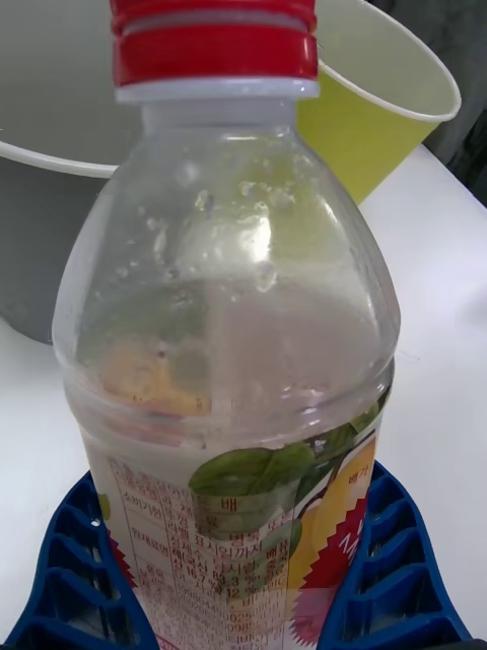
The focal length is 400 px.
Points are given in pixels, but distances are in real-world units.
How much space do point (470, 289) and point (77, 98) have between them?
1.902 feet

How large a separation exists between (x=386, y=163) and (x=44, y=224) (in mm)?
303

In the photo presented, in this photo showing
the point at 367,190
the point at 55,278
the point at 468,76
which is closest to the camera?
the point at 55,278

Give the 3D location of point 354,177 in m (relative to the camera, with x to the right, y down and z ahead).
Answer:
(0.108, -0.143, 0.380)

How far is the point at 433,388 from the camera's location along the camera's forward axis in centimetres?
48.4

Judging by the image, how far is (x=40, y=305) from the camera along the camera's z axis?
0.945 feet

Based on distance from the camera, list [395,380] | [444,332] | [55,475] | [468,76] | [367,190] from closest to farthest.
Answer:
[55,475] < [367,190] < [395,380] < [444,332] < [468,76]

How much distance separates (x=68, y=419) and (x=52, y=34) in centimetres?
29.5

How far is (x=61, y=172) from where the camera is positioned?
0.524ft

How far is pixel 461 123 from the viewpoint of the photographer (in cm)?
72.0

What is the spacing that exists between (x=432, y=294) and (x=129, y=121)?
460 mm

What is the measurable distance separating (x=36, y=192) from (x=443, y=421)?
0.47 m

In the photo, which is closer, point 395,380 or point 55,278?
point 55,278

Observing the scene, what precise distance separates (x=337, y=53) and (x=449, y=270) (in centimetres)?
35.5

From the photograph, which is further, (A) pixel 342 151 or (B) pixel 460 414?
(B) pixel 460 414

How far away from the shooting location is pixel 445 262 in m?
0.63

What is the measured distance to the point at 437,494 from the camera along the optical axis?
41.2 centimetres

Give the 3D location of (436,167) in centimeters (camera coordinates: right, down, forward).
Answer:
(38.5, -31.6, 78.3)

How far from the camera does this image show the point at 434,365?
0.51m

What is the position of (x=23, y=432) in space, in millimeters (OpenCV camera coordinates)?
(-175, 84, 318)

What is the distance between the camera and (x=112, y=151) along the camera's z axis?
363 millimetres

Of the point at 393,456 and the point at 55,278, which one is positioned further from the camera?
the point at 393,456

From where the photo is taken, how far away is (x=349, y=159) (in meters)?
0.36
